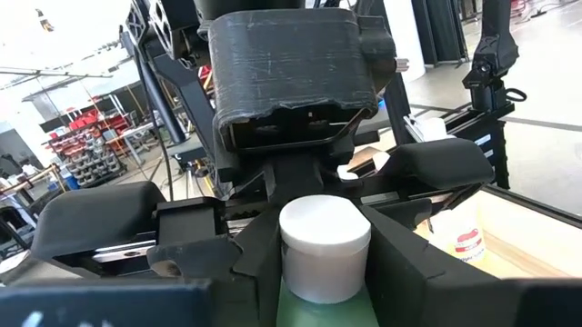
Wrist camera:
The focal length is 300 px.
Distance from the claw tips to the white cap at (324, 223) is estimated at 2 centimeters.
